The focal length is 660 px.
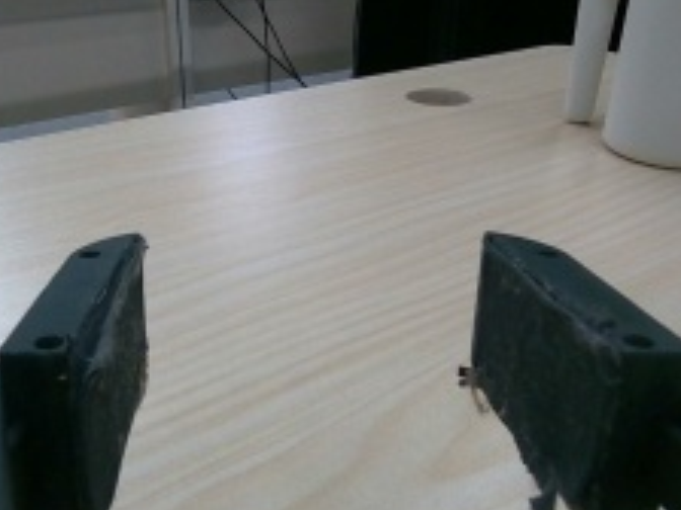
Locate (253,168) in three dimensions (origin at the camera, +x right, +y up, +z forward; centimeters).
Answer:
(-4.9, 4.9, 36.7)

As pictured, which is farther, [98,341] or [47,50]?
[47,50]

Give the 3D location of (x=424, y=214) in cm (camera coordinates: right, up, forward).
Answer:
(3.8, 2.0, 32.0)

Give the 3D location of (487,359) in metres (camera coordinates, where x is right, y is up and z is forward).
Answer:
(0.023, -0.016, 0.107)

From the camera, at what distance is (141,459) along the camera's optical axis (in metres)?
0.175

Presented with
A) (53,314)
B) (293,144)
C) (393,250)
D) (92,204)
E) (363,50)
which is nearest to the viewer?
(53,314)

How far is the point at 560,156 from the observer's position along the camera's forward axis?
0.396 meters

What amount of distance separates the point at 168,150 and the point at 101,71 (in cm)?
128.5

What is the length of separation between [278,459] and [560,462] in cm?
10.7

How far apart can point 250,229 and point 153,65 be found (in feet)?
4.744

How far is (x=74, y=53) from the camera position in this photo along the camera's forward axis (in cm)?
146.4

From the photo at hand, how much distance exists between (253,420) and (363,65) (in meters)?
1.470

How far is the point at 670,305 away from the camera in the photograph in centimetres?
25.8

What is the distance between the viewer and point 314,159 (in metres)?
0.382

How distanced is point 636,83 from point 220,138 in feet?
0.780

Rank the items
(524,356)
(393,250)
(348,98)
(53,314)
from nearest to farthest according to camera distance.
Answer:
(53,314)
(524,356)
(393,250)
(348,98)

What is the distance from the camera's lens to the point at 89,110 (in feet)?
5.059

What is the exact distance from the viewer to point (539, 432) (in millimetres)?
91

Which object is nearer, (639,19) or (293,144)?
(639,19)

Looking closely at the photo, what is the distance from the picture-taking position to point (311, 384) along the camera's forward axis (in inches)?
8.15

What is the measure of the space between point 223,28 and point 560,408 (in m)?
1.711

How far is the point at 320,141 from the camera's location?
412 mm

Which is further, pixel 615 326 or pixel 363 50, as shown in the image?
pixel 363 50
